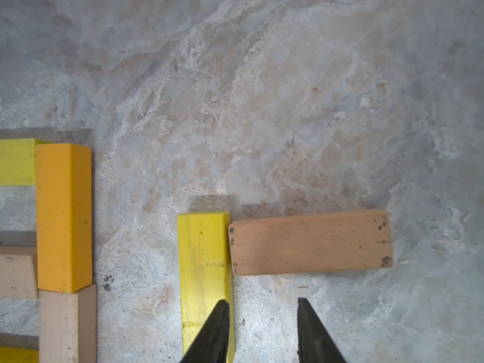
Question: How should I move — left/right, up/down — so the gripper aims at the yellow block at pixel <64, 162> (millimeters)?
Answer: left: 129mm, then up: 44mm

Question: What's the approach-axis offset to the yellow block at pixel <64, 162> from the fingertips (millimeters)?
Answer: approximately 65mm

